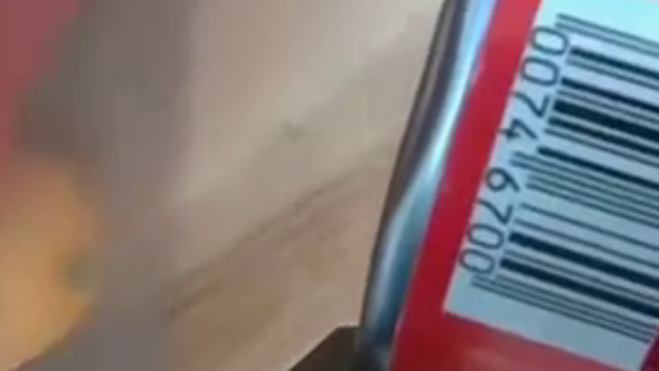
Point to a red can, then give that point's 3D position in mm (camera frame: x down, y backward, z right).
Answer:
[650, 144], at (-3, -56, 24)

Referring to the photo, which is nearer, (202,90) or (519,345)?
(519,345)

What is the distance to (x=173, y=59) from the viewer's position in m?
0.171

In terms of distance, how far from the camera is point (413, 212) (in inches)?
2.49

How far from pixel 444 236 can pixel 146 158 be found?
124 mm

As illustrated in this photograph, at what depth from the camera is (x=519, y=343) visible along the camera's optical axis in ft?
0.206

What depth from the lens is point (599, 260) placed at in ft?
0.192

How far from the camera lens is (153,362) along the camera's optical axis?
0.615 ft

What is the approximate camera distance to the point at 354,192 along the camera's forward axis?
0.161 metres

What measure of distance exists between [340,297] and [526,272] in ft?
0.352

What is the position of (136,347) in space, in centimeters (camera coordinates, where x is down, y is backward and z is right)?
(3.8, -18.7, -4.4)

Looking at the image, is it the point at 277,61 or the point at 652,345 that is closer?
the point at 652,345

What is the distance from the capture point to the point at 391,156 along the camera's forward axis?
15.7 centimetres

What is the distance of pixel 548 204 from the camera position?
5.9 centimetres

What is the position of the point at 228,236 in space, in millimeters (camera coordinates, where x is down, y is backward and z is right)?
(11, -176, -22)

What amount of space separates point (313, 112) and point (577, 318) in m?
0.108

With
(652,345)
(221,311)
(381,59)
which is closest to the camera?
(652,345)

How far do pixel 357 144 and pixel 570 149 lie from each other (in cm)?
10.3
